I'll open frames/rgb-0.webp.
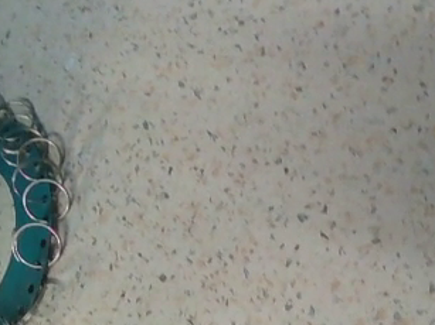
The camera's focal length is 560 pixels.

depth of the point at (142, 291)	10 inches
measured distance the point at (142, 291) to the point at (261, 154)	3 inches
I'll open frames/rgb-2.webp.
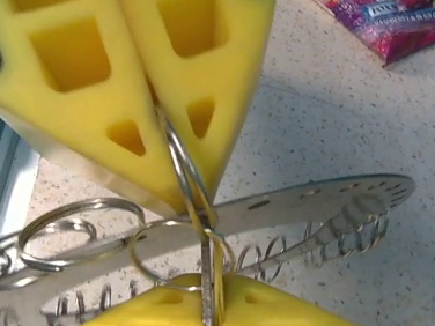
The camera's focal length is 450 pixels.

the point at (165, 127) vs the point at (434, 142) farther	the point at (434, 142)
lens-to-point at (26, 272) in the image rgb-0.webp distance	12 inches
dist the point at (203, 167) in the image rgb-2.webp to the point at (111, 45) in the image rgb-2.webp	1 inch
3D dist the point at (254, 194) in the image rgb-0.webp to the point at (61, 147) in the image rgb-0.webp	5 inches
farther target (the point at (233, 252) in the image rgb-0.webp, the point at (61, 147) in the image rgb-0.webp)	the point at (61, 147) in the image rgb-0.webp
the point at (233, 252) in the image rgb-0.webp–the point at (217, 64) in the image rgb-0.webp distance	3 inches
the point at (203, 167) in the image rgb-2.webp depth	3 inches
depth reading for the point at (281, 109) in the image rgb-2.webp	14 inches
